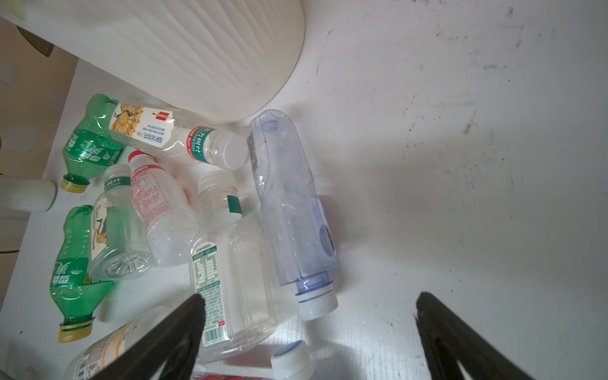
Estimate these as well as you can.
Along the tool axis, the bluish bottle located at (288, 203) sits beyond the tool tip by 98 millimeters.
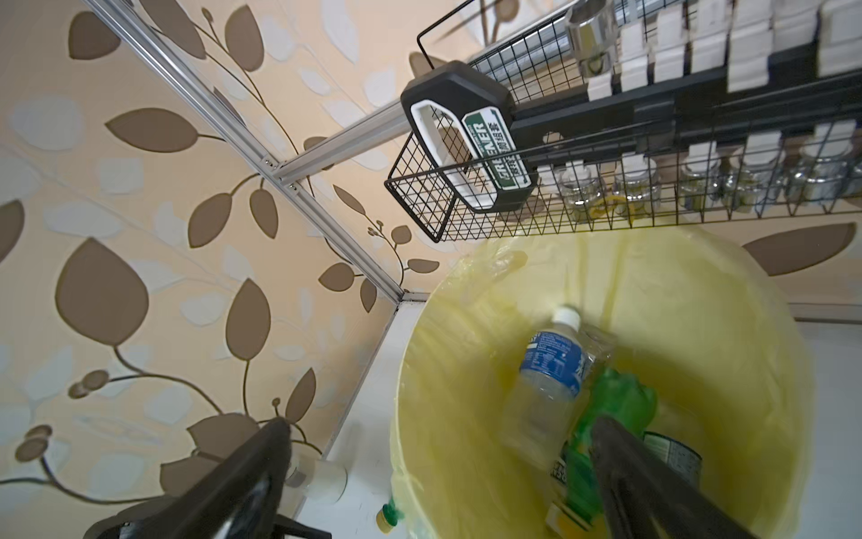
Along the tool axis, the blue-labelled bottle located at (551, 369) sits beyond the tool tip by 191 millimeters.
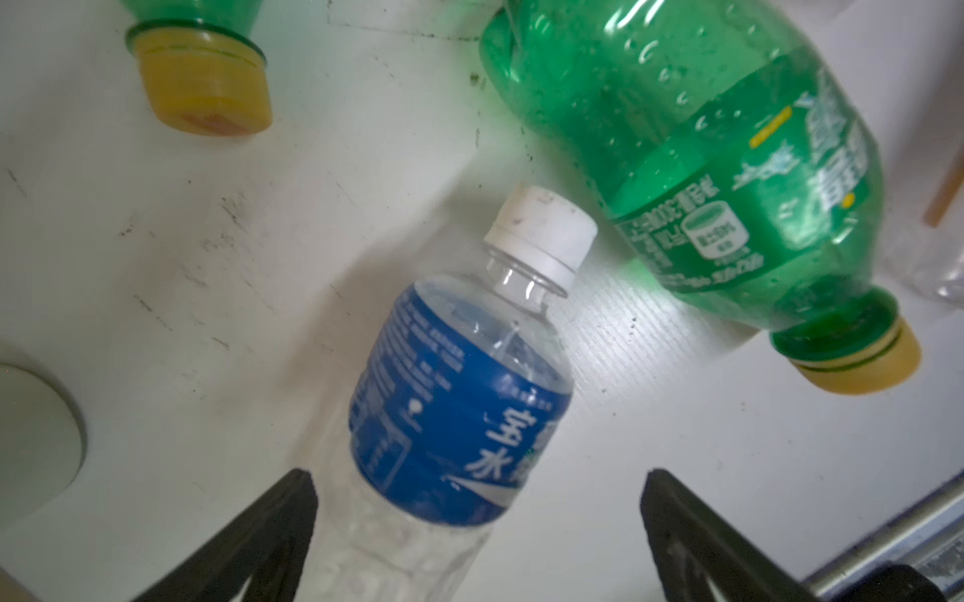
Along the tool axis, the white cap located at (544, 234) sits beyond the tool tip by 30 millimeters.
